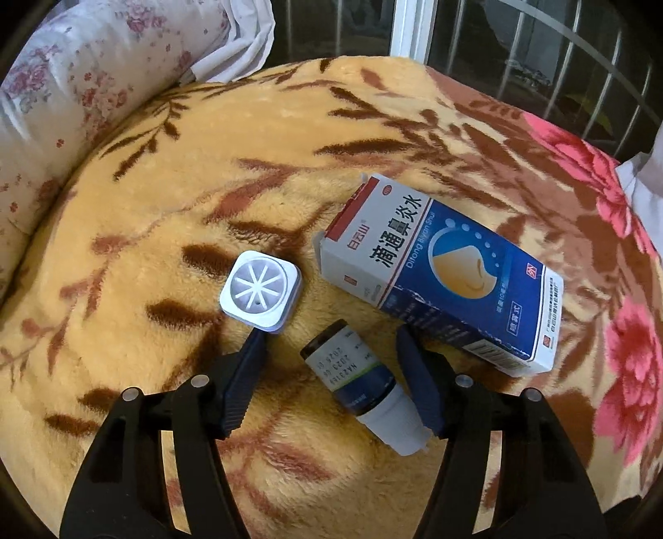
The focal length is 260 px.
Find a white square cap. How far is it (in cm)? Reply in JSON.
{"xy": [261, 291], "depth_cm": 10.3}
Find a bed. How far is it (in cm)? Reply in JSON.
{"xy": [290, 137], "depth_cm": 19.2}
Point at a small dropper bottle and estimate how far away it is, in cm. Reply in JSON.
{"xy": [360, 384], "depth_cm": 8.6}
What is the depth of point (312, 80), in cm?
25.4
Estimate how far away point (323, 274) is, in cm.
11.7
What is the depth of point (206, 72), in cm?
27.4
